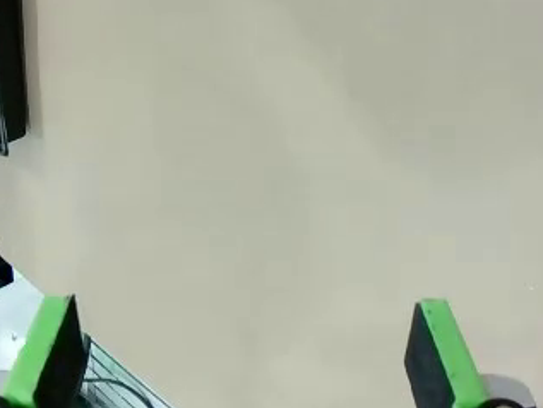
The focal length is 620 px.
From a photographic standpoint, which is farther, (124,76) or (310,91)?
(124,76)

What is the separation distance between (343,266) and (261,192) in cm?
6.4

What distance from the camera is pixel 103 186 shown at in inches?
18.15

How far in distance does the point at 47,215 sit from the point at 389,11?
405 millimetres

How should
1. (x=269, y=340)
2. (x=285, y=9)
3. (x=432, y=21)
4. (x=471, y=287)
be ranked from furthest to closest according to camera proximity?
1. (x=269, y=340)
2. (x=285, y=9)
3. (x=471, y=287)
4. (x=432, y=21)

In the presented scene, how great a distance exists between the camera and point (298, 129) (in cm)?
30.9

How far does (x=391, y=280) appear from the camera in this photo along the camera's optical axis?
0.959 ft

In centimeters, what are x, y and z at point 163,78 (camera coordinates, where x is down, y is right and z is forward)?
(-7.9, -6.8, 37.5)

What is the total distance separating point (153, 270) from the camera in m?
0.441

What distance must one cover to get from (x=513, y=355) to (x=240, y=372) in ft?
0.639

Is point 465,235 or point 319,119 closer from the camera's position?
point 465,235

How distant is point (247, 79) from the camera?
0.325 metres

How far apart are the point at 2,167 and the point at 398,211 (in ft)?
1.551

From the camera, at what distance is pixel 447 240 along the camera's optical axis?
265mm

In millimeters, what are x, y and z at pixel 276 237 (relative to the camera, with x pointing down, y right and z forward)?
(19, 3, 342)

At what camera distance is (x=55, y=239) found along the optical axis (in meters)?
0.549

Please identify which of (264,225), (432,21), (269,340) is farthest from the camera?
(269,340)

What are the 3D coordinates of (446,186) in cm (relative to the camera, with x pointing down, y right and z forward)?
(-0.7, 7.6, 25.9)

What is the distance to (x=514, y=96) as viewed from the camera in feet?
0.742

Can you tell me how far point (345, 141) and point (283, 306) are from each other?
11.1 centimetres

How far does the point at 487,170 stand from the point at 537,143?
0.026 m

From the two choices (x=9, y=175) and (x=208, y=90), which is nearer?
(x=208, y=90)

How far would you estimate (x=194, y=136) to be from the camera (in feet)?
1.208
